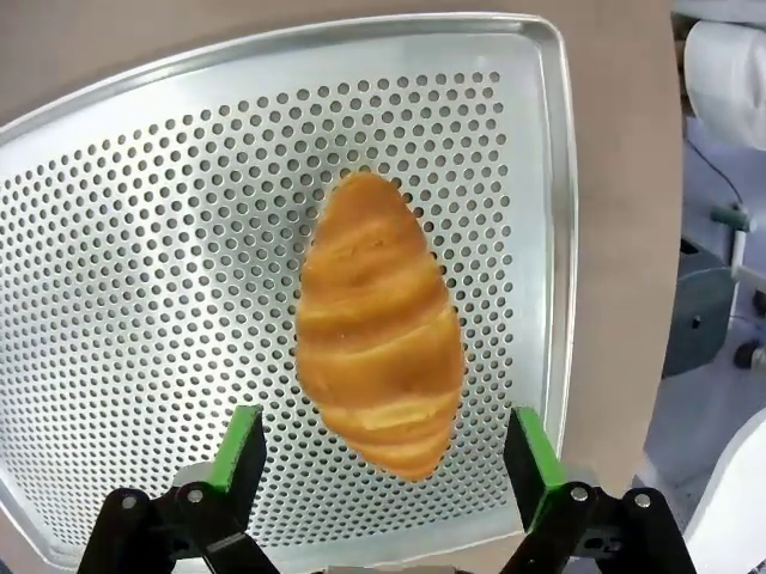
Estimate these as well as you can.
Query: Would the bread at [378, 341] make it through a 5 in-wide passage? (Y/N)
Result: Y
